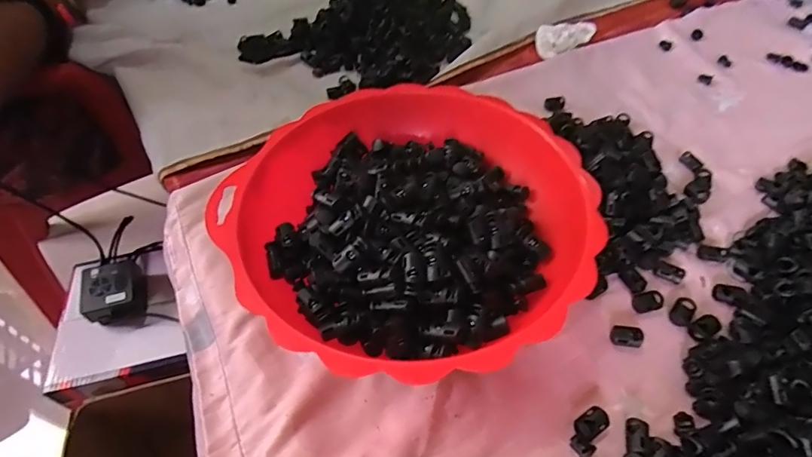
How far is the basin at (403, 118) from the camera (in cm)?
33.9
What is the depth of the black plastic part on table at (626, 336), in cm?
31.7
